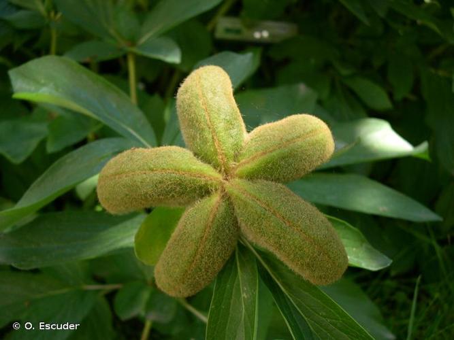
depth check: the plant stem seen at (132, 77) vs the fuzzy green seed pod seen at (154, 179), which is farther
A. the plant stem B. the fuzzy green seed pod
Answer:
A.
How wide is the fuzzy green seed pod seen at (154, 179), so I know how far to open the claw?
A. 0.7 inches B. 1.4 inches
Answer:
A.
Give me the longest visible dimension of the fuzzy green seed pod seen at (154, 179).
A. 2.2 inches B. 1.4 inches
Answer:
B.
